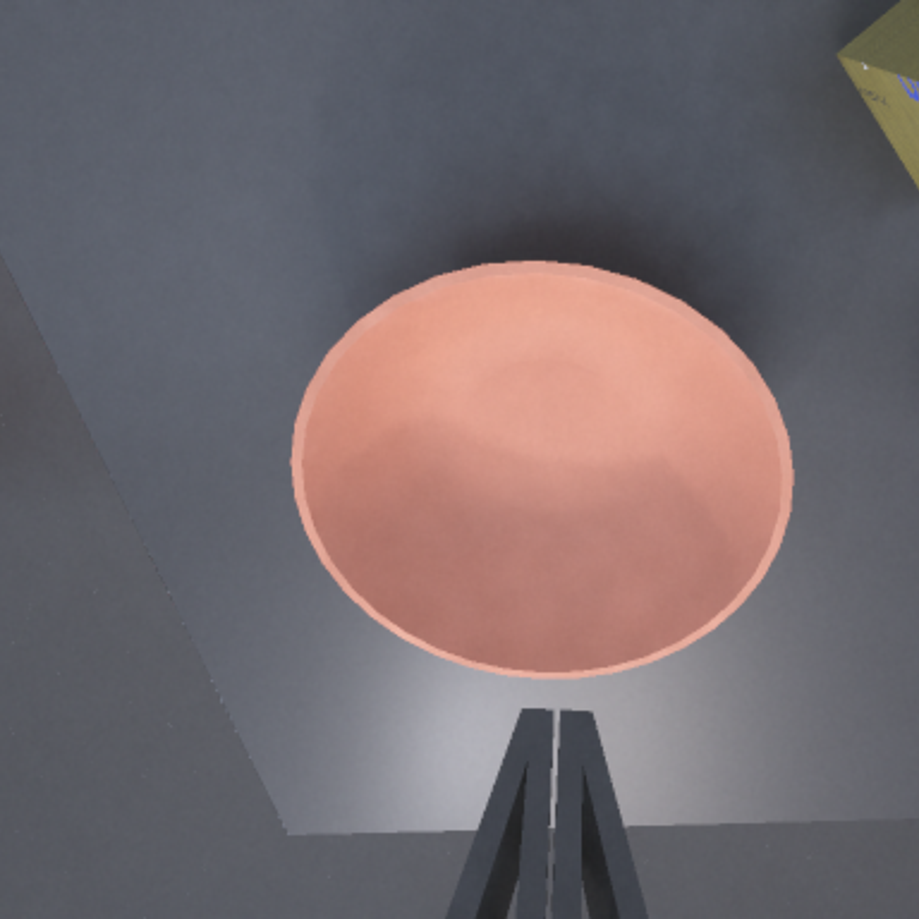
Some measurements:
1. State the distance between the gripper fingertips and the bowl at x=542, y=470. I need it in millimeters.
158 millimetres
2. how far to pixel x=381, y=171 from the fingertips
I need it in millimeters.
169 millimetres
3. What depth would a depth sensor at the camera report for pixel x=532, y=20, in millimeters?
194 millimetres
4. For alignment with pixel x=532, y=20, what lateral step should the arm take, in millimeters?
11 millimetres to the left
